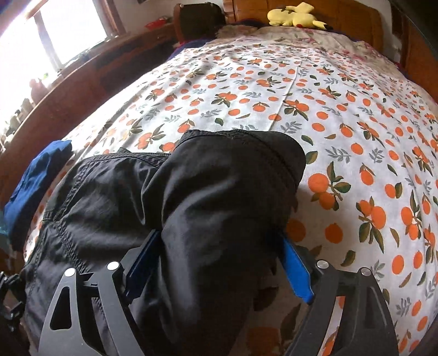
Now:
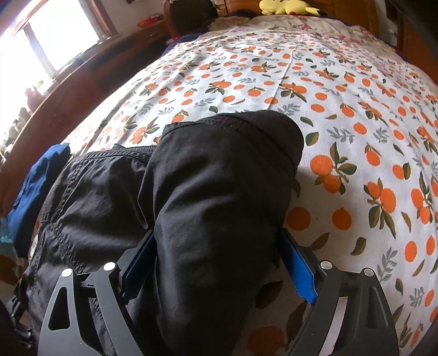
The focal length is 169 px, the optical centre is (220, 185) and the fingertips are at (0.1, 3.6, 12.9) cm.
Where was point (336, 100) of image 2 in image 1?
[336, 119]
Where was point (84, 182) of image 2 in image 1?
[88, 181]
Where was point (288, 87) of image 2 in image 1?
[292, 104]
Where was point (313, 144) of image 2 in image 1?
[311, 162]
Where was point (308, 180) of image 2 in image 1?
[305, 196]
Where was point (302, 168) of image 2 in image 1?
[301, 186]
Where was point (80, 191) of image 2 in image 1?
[84, 190]
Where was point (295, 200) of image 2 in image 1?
[293, 215]
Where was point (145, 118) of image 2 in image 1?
[151, 124]
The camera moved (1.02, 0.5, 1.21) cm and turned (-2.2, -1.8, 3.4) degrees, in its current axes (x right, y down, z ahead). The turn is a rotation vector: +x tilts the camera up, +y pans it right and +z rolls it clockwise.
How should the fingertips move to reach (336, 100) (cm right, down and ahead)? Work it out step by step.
In image 1: (336, 119)
Lens distortion: too large to triangulate
Estimated depth ≈ 19.0 cm
Right of the camera ≈ 17.9 cm
Down from the camera ≈ -13.3 cm
From the fingertips = (right, down, depth) − fingertips = (17.9, -13.3, 19.0) − (0.1, 3.6, 12.9) = (17.8, -16.9, 6.1) cm
If I closed now, would that point be between the fingertips? no
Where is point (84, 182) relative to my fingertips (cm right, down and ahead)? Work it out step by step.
In image 1: (88, 181)
Lens distortion: too large to triangulate
Estimated depth ≈ 14.3 cm
Right of the camera ≈ -15.1 cm
Down from the camera ≈ -0.4 cm
From the fingertips = (right, down, depth) − fingertips = (-15.1, -0.4, 14.3) − (0.1, 3.6, 12.9) = (-15.2, -4.0, 1.4) cm
If I closed now, would that point be between the fingertips? no
